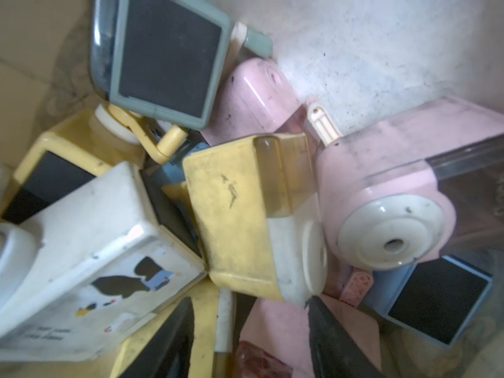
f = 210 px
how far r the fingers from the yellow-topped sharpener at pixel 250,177 about 5.5 cm
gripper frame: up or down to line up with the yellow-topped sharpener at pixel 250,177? up
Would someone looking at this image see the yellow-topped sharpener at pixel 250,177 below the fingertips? no
